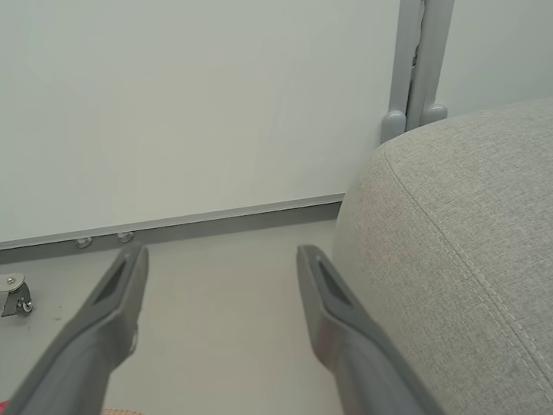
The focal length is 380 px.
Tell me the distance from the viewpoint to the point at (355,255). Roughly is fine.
The point at (355,255) is at a depth of 41 cm.
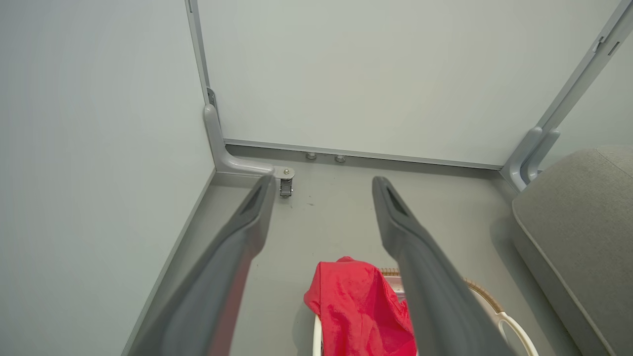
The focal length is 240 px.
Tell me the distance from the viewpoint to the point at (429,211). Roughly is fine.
The point at (429,211) is at a depth of 72 cm.
